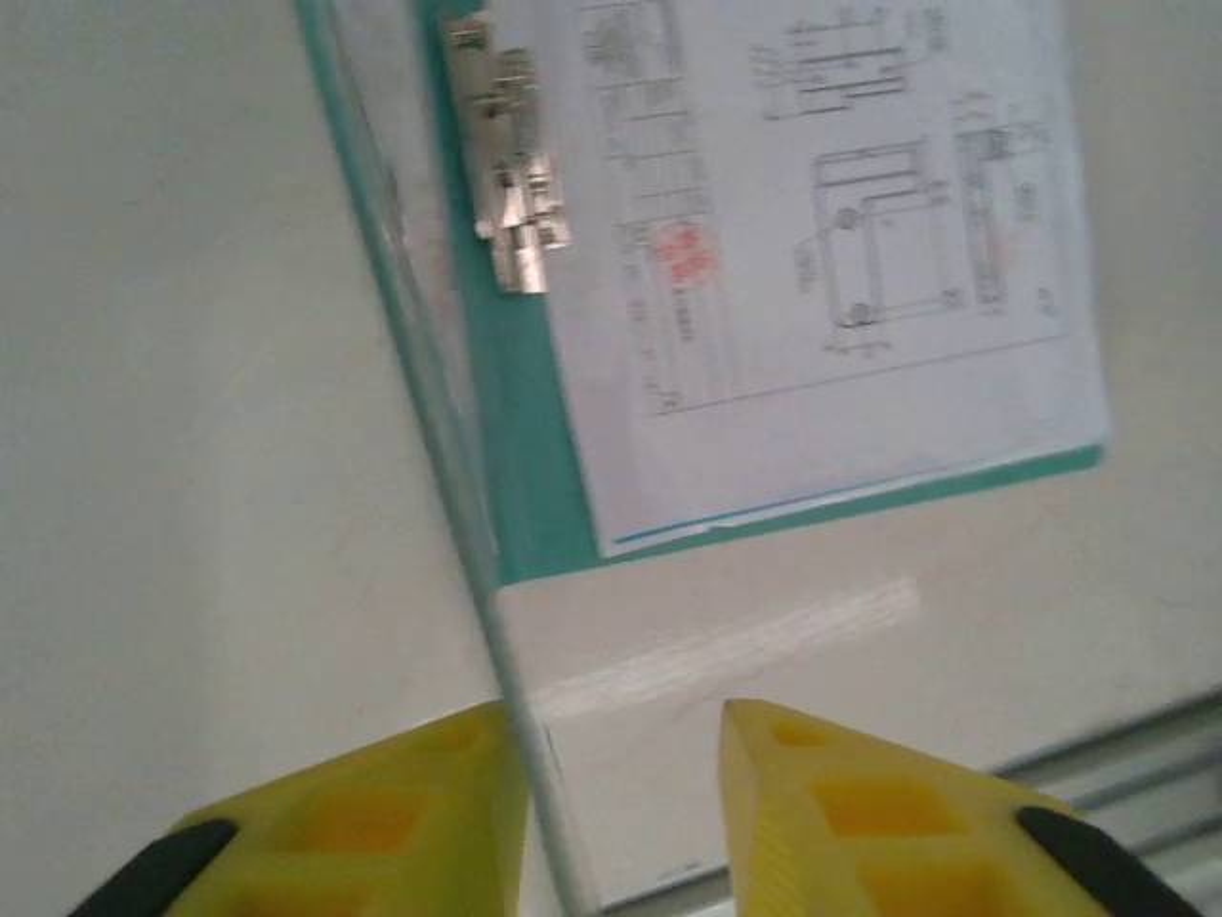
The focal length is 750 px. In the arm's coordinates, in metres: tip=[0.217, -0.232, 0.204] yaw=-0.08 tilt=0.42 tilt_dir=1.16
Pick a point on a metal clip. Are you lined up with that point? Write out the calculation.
Metal clip: pixel (512, 182)
Spot straight below the gripper: (550, 524)
Offset right in the picture ~ -0.012 m
Offset up in the picture ~ 0.123 m
Picture right, in the arm's axes = (cos(yaw), sin(yaw)) = (cos(-0.08), sin(-0.08)) = (0.997, -0.080)
Picture up, in the arm's axes = (-sin(yaw), cos(yaw)) = (0.080, 0.997)
Move = offset right * picture right + offset up * picture up = -0.012 * (0.997, -0.080) + 0.123 * (0.080, 0.997) = (-0.002, 0.124) m
New position = tip + move = (0.217, -0.232) + (-0.002, 0.124) = (0.215, -0.108) m
Distance to move = sqrt((-0.002)**2 + 0.124**2) = 0.124 m
Lined up (within 0.02 m)? 0.124 >= 0.02, so no
